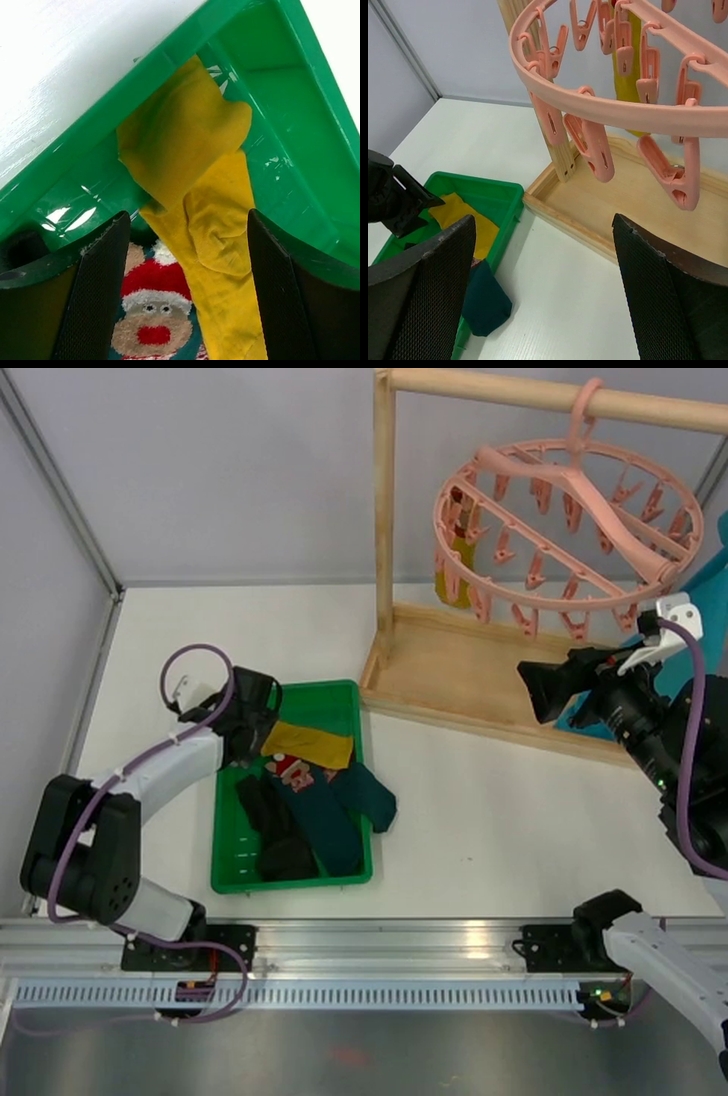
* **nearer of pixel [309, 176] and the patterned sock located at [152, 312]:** The patterned sock located at [152, 312]
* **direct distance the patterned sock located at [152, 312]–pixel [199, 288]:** 33 millimeters
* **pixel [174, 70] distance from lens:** 119 millimeters
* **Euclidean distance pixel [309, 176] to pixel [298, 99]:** 77 millimeters
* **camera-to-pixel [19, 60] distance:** 153 millimeters
